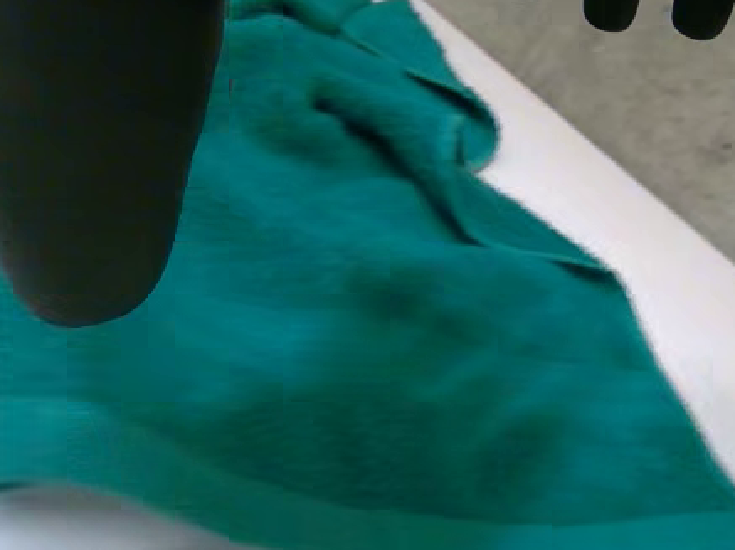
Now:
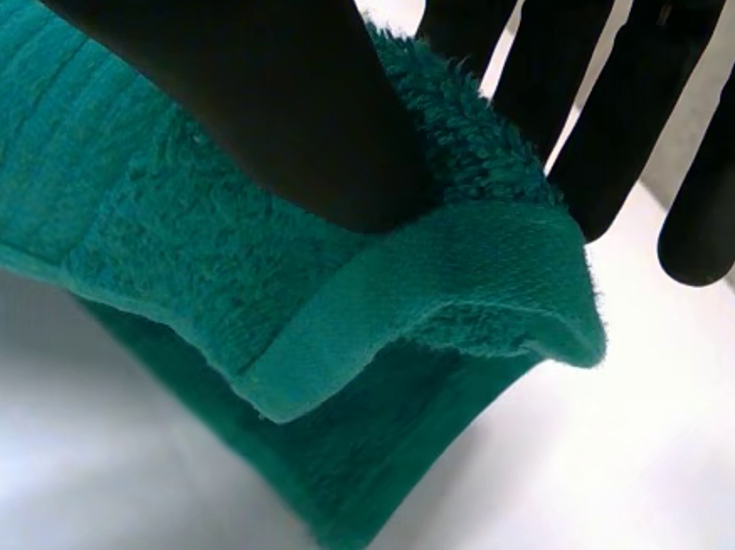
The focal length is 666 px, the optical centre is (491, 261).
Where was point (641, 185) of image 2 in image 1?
[595, 148]
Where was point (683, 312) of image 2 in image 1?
[660, 261]
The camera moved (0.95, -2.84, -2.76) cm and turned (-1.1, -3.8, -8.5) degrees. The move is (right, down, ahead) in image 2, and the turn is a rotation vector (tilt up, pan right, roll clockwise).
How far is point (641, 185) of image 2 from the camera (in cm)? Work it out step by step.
In image 1: (595, 148)
Lens distortion: small
With the camera's turn undone = (595, 148) rotated by (1.1, 3.8, 8.5) degrees = (658, 153)
Shift in y = 153 - 185 = -32 px
Pixels from centre = 153 - 261 = -108 px
Depth = (focal length * move down - pixels from centre * move ahead) / shift = (666 * (-2.84) - (-108) * (-2.76)) / (-32) = (-1891.44 - 298.08) / (-32) = -2189.52 / (-32) = 68.4 cm
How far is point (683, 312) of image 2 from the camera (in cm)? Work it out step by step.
In image 1: (660, 261)
Lens distortion: small
With the camera's turn undone = (660, 261) rotated by (1.1, 3.8, 8.5) degrees = (707, 277)
Shift in y = 277 - 312 = -35 px
Pixels from centre = 277 - 261 = 16 px
Depth = (focal length * move down - pixels from centre * move ahead) / shift = (666 * (-2.84) - 16 * (-2.76)) / (-35) = (-1891.44 - (-44.16)) / (-35) = -1847.28 / (-35) = 52.8 cm
